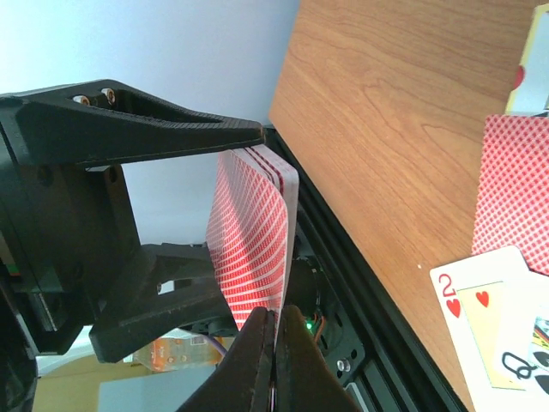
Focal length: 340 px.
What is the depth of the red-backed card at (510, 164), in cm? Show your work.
Real size: about 6.9 cm
Edge pixels: (510, 116), (510, 245)
Size in pixels = 245 - 116 = 129 px
Depth = focal length * real size / size in pixels = 340 * 6.9 / 129 = 18.2 cm
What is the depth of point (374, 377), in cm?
28.6
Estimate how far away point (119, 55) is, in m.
0.439
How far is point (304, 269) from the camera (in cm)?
35.7
